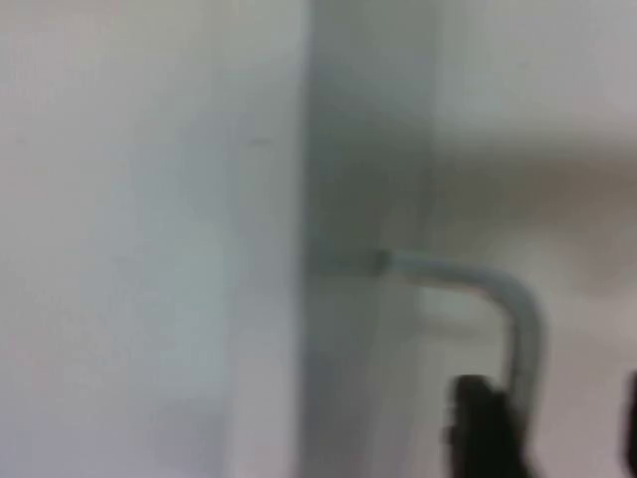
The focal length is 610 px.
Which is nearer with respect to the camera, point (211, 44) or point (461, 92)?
point (461, 92)

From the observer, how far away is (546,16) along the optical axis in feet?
0.475

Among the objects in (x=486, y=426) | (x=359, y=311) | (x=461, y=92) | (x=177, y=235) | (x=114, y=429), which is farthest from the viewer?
(x=114, y=429)

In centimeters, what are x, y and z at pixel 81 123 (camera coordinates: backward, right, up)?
(-20.6, -8.1, 4.2)

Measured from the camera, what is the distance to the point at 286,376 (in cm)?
19.4

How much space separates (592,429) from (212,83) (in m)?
0.143

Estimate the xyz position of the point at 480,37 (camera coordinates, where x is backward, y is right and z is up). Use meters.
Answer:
(-0.151, 0.039, 0.052)

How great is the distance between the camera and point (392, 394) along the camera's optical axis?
17.8 centimetres

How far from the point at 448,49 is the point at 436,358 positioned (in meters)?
0.081

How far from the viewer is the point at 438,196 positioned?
0.163m

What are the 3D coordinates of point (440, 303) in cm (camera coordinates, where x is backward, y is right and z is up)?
(-16.0, 3.1, -1.4)

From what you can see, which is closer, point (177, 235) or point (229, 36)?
point (229, 36)

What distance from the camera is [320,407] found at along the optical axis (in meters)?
0.191

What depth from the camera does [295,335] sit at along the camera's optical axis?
19.0cm

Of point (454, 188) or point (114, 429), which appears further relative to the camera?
point (114, 429)

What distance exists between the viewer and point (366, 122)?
0.167 metres

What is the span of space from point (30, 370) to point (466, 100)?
19.2cm

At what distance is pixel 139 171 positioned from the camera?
0.657 ft

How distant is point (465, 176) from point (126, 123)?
0.361 feet

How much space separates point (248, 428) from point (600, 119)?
0.141 metres

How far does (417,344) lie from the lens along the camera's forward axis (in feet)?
0.548

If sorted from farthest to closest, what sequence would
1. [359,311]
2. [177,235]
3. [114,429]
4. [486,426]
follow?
[114,429] → [177,235] → [359,311] → [486,426]

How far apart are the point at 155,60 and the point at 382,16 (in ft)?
0.241
